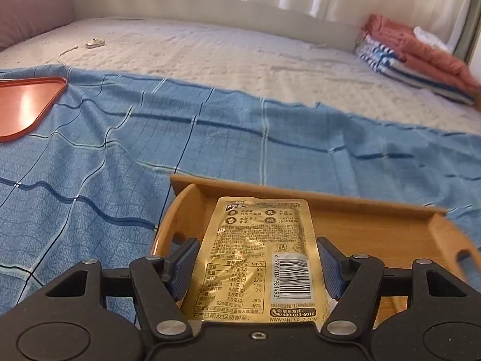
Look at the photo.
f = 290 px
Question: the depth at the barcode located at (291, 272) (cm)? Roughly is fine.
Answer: 12 centimeters.

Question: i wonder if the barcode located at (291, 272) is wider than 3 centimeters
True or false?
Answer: False.

